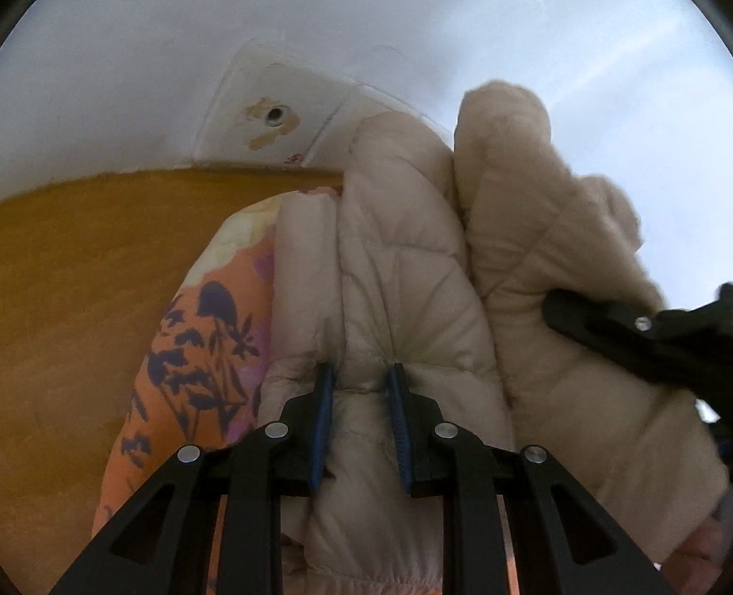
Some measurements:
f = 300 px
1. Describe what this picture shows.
A puffy beige quilted item lies on orange patterned fabric over a brown surface, with black gripper fingers in front and a pale wall behind.
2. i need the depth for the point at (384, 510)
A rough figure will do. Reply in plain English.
I'd estimate 0.08m.
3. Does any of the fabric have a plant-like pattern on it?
Yes, some of the fabric has a dark plant-like pattern.
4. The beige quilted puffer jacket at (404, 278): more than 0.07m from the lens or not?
Yes.
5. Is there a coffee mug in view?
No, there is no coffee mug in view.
